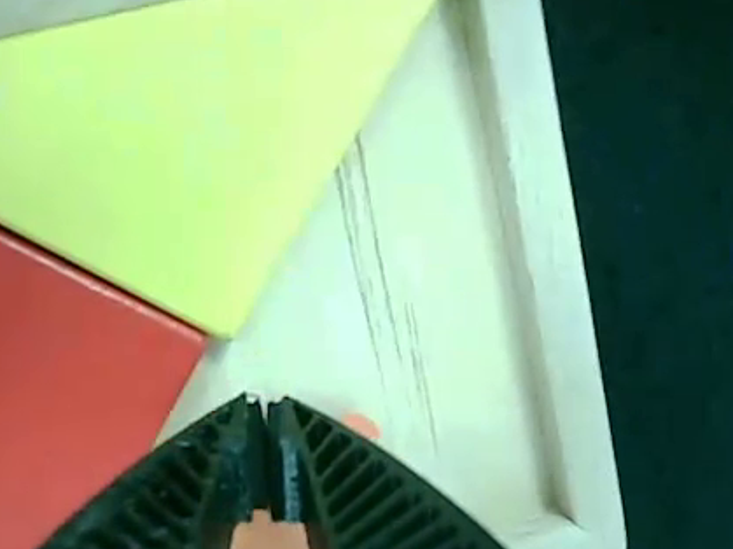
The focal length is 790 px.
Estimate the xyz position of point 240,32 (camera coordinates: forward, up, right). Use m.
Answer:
(0.119, 0.036, -0.019)

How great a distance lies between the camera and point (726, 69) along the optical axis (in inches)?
5.88

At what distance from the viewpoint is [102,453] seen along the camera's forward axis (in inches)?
4.82

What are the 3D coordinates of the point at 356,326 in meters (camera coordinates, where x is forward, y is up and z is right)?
(0.138, -0.009, -0.002)

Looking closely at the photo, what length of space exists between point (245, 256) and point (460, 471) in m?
0.059

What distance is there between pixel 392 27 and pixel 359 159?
21mm

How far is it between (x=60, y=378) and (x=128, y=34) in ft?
0.171

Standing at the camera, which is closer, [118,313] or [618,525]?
[118,313]

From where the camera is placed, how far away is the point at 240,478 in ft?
0.369

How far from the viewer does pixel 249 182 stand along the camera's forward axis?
0.122m

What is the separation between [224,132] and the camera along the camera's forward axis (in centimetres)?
12.0

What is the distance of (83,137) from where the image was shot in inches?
4.51

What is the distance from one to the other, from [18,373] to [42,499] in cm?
2.1

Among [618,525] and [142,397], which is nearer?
[142,397]

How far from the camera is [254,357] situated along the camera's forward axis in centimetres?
13.4

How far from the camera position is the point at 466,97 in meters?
0.137

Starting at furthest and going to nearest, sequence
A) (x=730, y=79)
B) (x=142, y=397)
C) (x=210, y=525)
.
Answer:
(x=730, y=79), (x=142, y=397), (x=210, y=525)

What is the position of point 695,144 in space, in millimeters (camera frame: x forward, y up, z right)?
(150, 24, 60)

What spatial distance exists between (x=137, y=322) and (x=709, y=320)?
10.8cm

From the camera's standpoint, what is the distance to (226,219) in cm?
12.2

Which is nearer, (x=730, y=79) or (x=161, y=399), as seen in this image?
(x=161, y=399)

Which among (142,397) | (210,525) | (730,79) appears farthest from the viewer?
(730,79)

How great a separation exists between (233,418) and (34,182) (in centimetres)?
4.5
